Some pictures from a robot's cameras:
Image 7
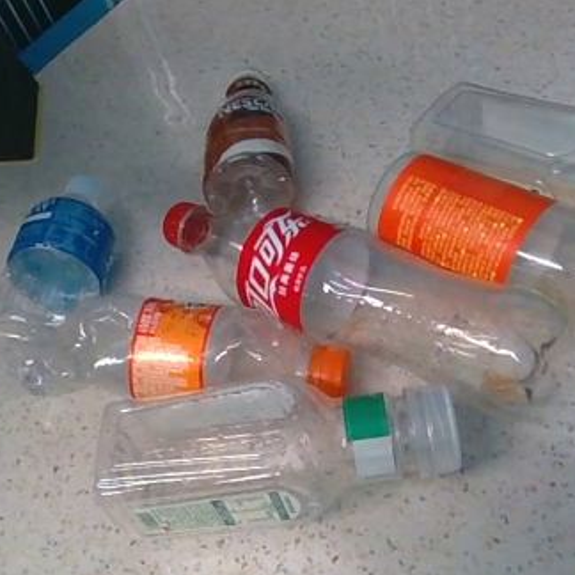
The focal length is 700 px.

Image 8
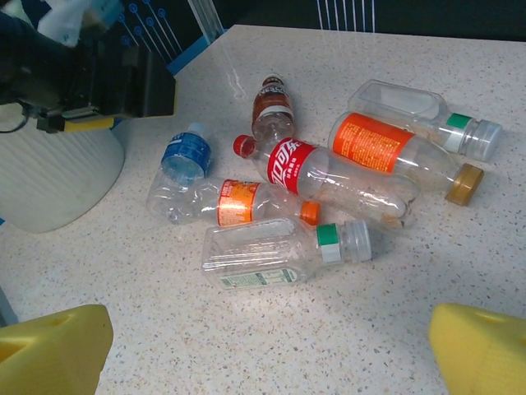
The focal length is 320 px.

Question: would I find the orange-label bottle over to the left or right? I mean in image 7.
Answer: Right

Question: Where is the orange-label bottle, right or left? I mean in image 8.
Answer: Right

